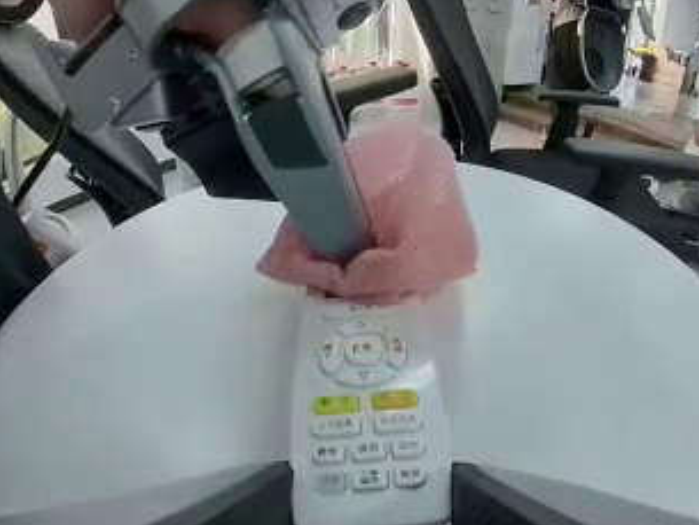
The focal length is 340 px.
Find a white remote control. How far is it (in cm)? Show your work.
Location: (367, 425)
Edges: (292, 414), (445, 414)
Size in the image = 445 - 292 = 153 px
Real size ≈ 4.9 cm
Distance = focal length · real size / size in the image = 340 · 4.9 / 153 = 10.9 cm
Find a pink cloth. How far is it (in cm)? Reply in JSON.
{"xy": [404, 168], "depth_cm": 14.5}
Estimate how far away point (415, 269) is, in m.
0.147
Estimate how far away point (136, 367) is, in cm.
16.1
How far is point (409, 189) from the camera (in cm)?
14.4
